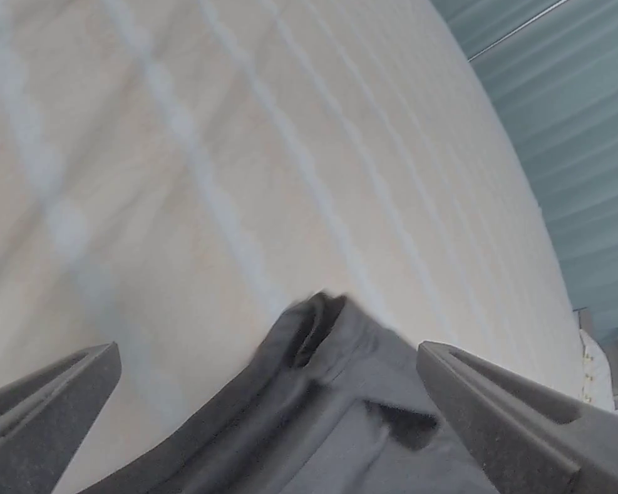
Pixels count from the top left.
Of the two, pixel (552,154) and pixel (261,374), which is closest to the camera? The closer one is pixel (261,374).
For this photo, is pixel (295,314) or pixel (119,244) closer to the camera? I'd say pixel (119,244).
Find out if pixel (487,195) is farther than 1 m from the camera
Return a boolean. false
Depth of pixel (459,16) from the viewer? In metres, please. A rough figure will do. Roughly 1.08 m.
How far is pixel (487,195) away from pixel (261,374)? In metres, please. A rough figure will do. About 0.52 m apart.
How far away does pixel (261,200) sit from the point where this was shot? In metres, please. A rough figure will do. Its depth is about 0.19 m.
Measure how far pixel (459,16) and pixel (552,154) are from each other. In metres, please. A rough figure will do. I get 0.69 m.
